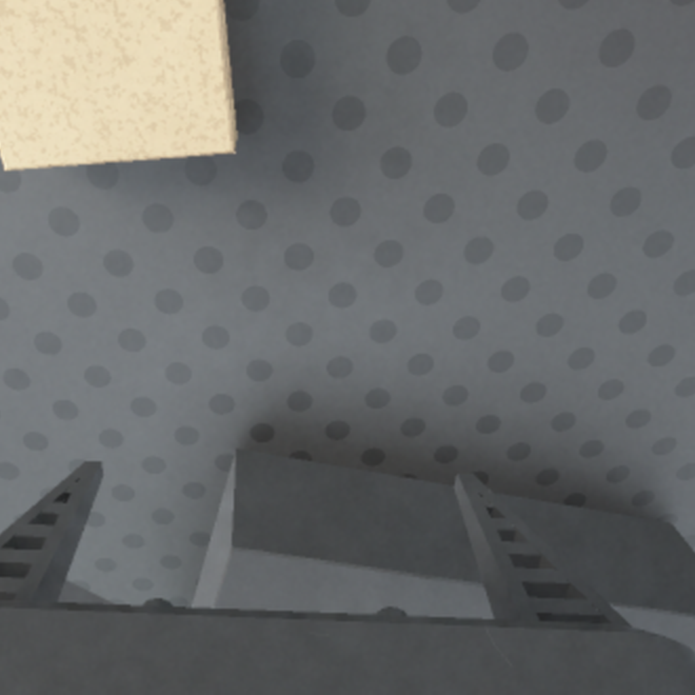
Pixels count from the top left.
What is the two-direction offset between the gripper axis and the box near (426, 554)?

5.5 cm to the right, 8.0 cm down

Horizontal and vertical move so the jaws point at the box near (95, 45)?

4.7 cm to the left, 9.2 cm up

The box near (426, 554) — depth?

~21.0 cm

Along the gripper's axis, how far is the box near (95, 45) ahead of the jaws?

~5.2 cm

